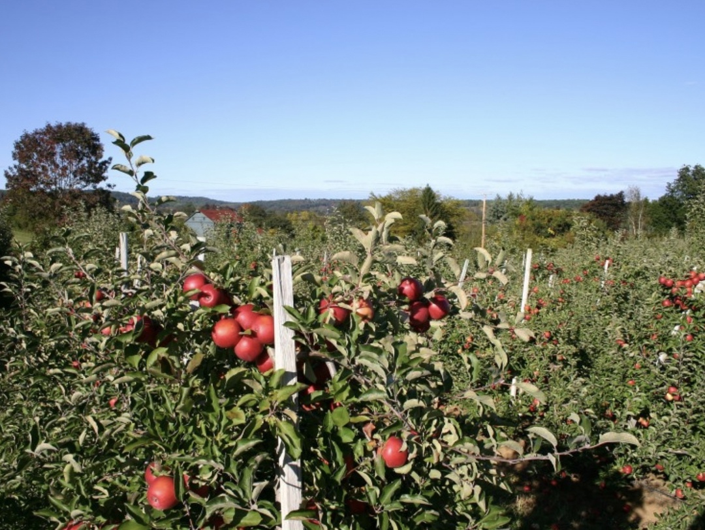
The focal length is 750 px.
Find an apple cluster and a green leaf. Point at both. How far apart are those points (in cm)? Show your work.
Apple cluster: pixel (236, 324), depth ≈ 191.3 cm
Green leaf: pixel (618, 438), depth ≈ 189.0 cm
Gap in the image plane ≈ 100.8 cm
Depth gap = 191.3 - 189.0 = 2.3 cm
Straight-line distance = √(gap in the image plane² + depth gap²) = √(100.8² + 2.3²) = 100.8 cm
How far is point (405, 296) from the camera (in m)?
1.961
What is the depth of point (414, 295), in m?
1.958
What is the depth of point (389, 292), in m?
1.962
